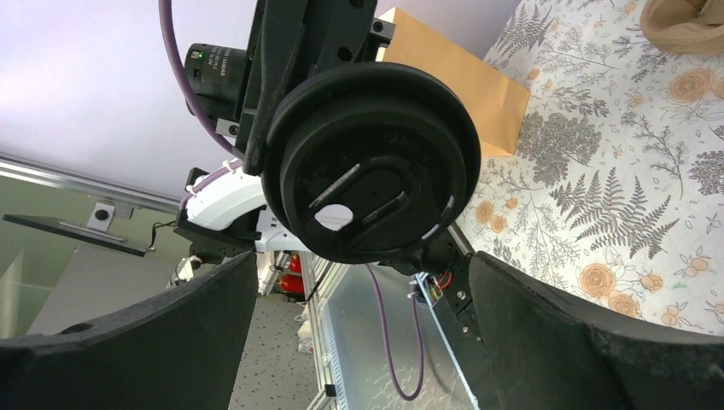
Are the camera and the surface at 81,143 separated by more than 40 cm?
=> Yes
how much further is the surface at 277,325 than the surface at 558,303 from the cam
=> 240.4 cm
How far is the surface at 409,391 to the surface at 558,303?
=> 64.7 cm
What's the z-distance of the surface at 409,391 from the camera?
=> 65.7 cm
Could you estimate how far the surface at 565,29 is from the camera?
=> 57.3 cm
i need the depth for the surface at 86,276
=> 239.2 cm
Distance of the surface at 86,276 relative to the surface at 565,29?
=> 290.0 cm
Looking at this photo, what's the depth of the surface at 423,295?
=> 69.4 cm
